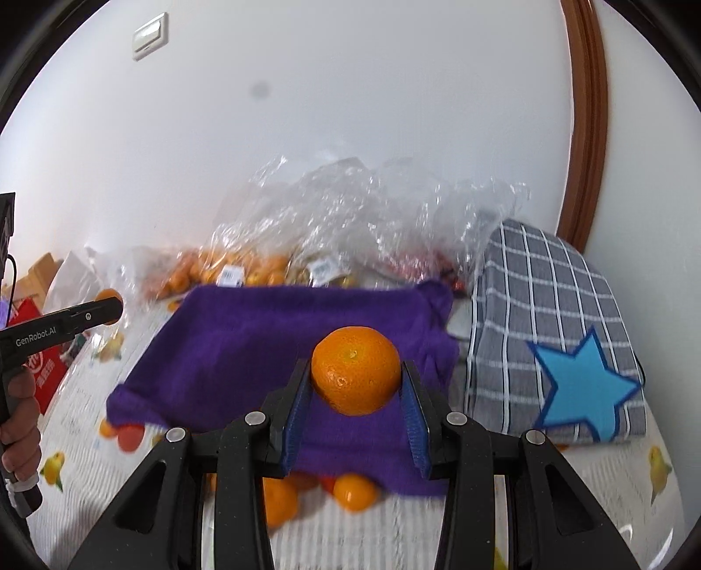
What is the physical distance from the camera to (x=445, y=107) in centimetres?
34.1

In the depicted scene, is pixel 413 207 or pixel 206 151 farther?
pixel 206 151

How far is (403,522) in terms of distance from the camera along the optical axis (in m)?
0.151

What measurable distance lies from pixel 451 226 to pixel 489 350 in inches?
5.85

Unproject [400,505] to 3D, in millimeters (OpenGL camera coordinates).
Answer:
(36, -163, -164)

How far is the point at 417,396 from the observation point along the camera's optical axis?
87mm

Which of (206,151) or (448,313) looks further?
(206,151)

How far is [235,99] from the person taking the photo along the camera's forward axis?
1.082 ft

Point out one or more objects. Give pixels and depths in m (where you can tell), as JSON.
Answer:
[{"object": "crinkled clear plastic bags", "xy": [350, 210]}, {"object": "round orange", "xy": [356, 371], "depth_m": 0.105}]

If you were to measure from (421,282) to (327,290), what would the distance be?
0.118 m

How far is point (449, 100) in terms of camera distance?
0.333 m

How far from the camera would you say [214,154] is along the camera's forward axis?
15.17 inches

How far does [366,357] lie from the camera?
4.29 inches

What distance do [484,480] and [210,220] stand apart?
55.1cm

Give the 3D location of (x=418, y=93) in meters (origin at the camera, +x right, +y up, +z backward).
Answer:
(0.101, 0.322, -0.330)

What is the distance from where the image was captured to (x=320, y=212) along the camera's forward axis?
0.403 meters

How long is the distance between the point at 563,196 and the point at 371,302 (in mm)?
468

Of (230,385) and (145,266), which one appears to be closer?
(230,385)
